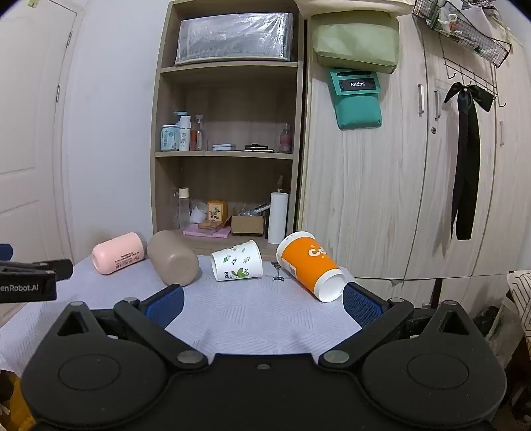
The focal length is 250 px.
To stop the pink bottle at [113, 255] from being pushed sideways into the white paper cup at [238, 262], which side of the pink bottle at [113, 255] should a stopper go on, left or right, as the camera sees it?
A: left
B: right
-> B
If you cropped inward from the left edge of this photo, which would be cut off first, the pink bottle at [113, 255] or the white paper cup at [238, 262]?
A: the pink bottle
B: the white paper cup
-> A
